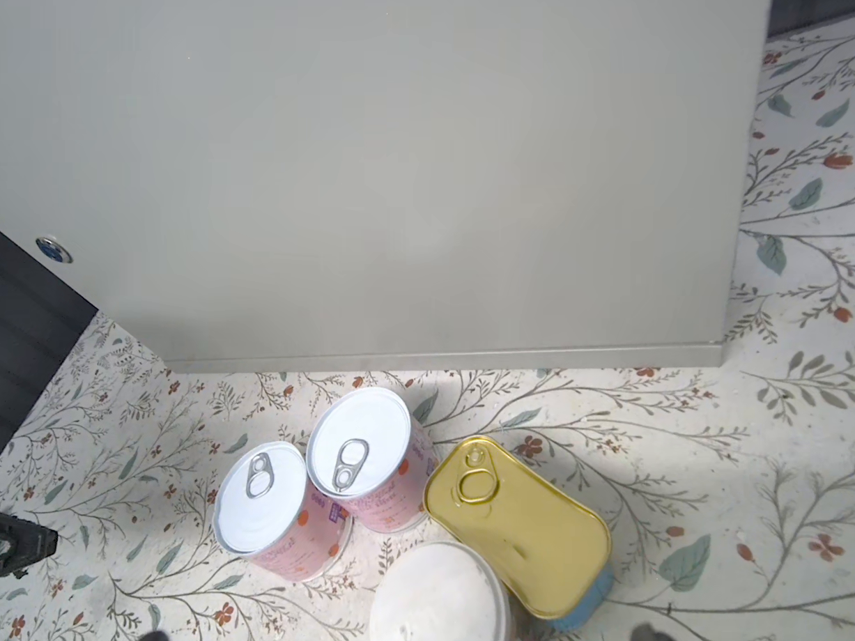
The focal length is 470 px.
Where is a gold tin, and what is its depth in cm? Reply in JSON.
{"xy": [545, 543], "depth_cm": 23.2}
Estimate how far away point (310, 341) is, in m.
0.41
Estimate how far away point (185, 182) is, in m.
0.29
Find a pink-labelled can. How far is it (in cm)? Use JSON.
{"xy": [280, 522], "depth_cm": 29.3}
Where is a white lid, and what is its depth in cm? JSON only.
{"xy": [438, 609], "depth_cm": 21.1}
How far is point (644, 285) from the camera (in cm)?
25.7
